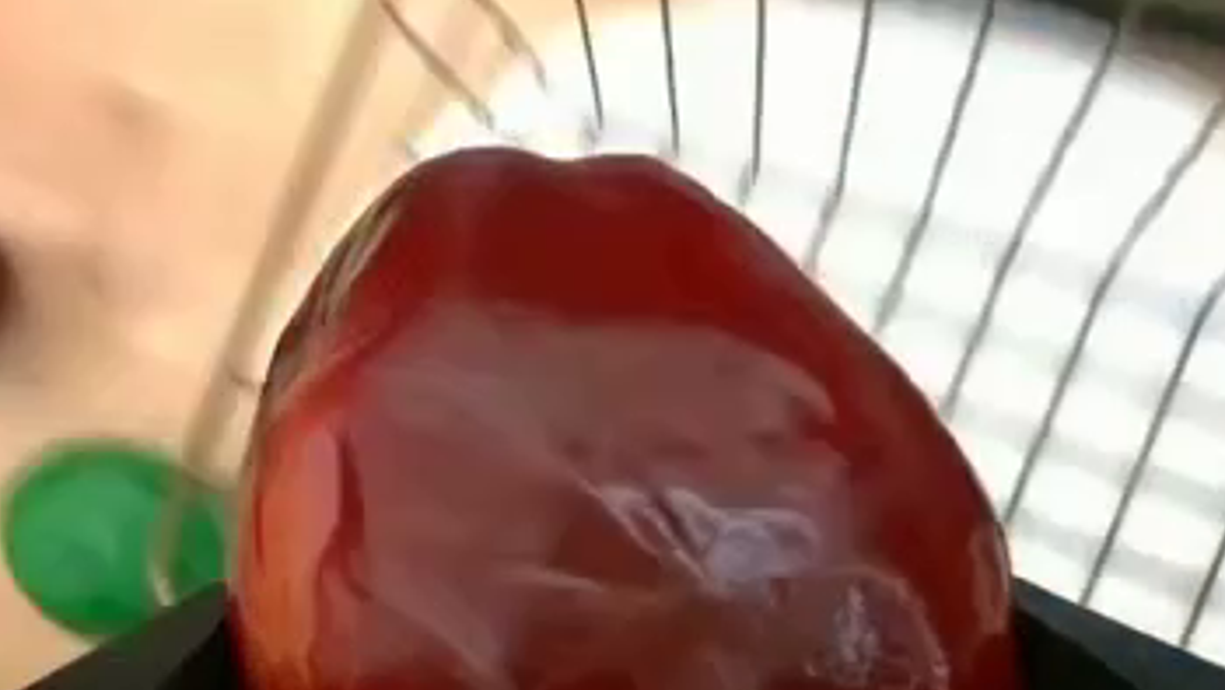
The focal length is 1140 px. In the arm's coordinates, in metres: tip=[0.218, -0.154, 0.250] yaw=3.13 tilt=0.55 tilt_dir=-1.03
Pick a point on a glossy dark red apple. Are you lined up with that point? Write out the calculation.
Glossy dark red apple: at (628, 600)
Spot straight below the gripper: (603, 623)
Error right in the picture ≈ 0.009 m
Error up in the picture ≈ 0.004 m
Picture right, in the arm's axes = (cos(yaw), sin(yaw)) = (cos(3.13), sin(3.13)) = (-1.000, 0.012)
Picture up, in the arm's axes = (-sin(yaw), cos(yaw)) = (-0.012, -1.000)
Move = error right · picture right + error up · picture up = 0.009 · (-1.000, 0.012) + 0.004 · (-0.012, -1.000) = (-0.009, -0.004) m
Target = tip + move = (0.218, -0.154) + (-0.009, -0.004) = (0.209, -0.158) m
Distance to move = √((-0.009)² + (-0.004)²) = 0.010 m
Lined up (within 0.02 m)? 0.010 < 0.02, so yes
